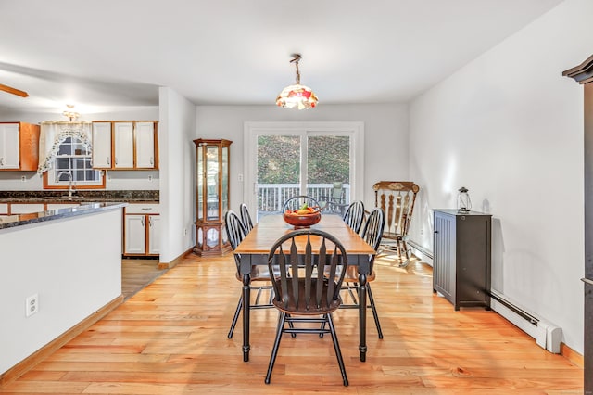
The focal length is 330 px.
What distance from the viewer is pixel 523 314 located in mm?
2506

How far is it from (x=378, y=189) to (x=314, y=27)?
9.66ft

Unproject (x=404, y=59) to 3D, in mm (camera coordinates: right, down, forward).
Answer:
(1110, -1415, 3348)

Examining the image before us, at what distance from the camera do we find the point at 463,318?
275 centimetres

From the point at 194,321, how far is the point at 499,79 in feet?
11.0

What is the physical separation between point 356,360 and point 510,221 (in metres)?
1.74

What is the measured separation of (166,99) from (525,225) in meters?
4.14

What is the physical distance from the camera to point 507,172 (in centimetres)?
276

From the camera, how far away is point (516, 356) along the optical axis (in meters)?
2.17

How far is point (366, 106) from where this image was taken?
530 cm

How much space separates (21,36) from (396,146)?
15.5ft

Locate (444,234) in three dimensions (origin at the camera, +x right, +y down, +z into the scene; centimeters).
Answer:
(142, 35, 312)

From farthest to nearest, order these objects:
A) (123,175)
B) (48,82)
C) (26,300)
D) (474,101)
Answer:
1. (123,175)
2. (48,82)
3. (474,101)
4. (26,300)

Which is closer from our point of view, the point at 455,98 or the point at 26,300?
the point at 26,300

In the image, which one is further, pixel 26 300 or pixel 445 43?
pixel 445 43

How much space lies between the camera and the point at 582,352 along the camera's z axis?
2.02 m

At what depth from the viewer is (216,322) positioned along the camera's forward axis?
2672 mm

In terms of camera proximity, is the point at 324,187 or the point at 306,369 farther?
the point at 324,187

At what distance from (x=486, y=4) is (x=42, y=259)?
135 inches

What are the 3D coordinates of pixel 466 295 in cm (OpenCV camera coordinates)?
(152, 87, 291)

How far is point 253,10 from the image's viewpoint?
7.66ft

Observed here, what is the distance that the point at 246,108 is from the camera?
5.34m

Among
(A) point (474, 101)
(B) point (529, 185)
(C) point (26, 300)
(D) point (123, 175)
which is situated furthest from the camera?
(D) point (123, 175)
